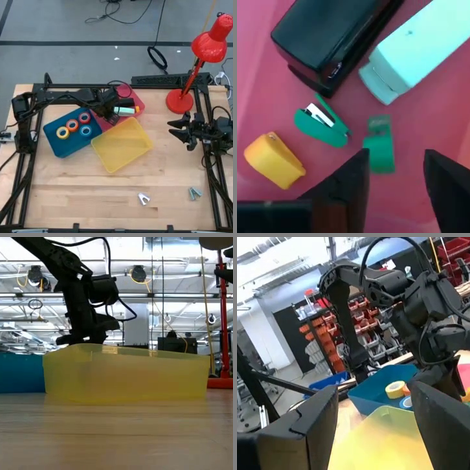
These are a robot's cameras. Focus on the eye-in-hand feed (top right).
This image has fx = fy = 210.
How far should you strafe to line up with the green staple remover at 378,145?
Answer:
0.8 cm to the left.
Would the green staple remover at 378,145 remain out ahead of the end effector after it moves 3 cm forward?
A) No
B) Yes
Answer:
A)
